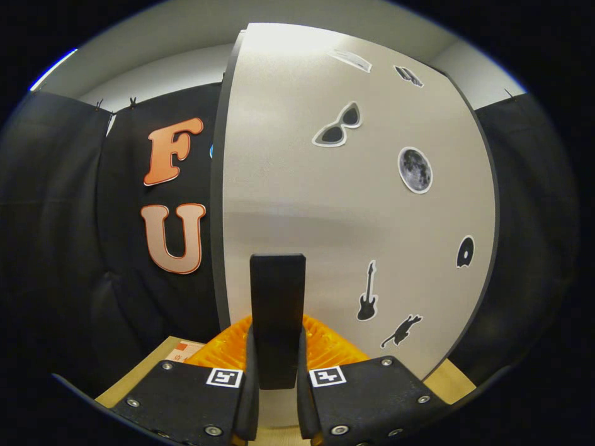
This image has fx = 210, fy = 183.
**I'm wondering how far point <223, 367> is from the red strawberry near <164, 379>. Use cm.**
I don't see a red strawberry.

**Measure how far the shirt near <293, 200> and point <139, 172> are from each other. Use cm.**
No shirt in view, so I can't say.

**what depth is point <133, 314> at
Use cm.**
About 62 cm.

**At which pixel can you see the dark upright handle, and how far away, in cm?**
<277, 309>, 11 cm

